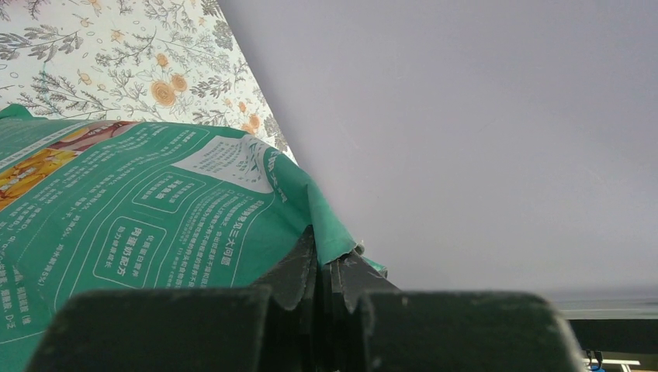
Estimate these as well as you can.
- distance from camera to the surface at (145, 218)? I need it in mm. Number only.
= 165
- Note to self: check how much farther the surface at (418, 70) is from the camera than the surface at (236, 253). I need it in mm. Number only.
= 481
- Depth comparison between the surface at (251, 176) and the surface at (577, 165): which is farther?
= surface at (577, 165)
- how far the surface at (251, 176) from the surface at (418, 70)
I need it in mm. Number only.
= 543
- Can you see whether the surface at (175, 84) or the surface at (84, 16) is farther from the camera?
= surface at (175, 84)
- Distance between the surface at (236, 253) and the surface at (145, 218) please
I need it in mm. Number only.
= 53
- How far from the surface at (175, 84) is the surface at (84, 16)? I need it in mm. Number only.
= 137
